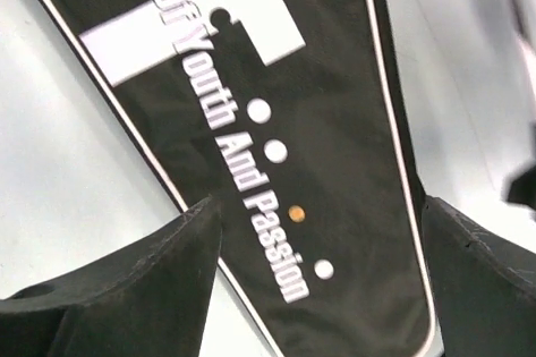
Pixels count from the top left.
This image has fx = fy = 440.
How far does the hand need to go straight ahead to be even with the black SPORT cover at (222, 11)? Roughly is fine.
About 0.12 meters.
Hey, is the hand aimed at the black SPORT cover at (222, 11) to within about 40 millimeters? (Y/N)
N.
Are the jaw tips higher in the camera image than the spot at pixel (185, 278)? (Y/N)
Y.
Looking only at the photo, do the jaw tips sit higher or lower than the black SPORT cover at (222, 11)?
Lower.
